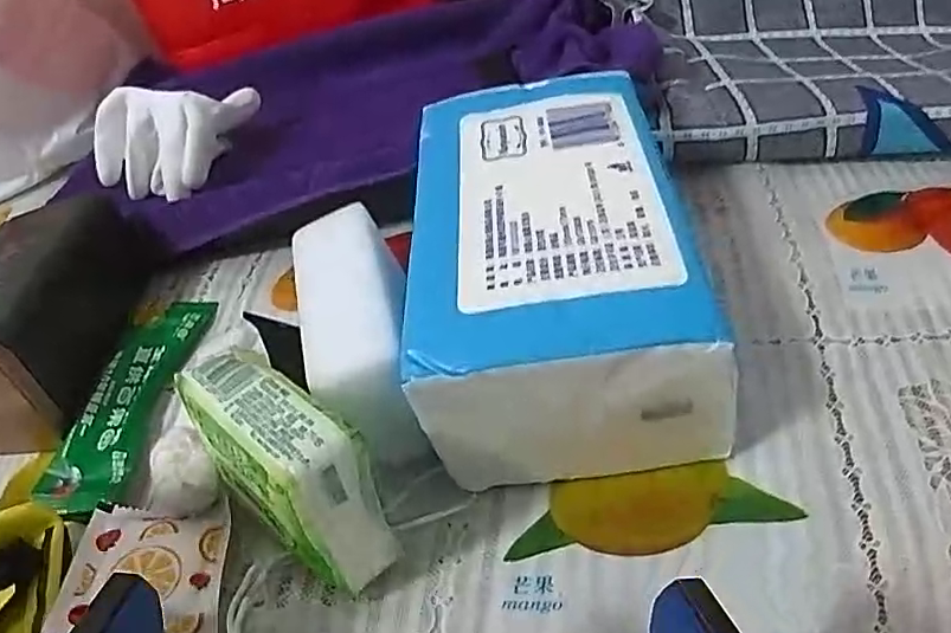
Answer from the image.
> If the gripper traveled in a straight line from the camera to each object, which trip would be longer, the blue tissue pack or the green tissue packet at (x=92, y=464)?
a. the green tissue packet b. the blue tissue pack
a
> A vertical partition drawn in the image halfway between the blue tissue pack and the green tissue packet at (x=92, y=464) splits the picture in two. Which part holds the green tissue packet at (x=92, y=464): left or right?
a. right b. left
b
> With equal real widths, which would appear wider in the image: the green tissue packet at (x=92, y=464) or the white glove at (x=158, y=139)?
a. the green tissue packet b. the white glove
a
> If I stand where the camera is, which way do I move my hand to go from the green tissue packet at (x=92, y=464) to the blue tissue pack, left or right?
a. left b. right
b
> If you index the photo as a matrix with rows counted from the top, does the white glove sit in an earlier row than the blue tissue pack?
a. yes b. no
a
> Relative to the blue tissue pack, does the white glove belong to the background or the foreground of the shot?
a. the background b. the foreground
a
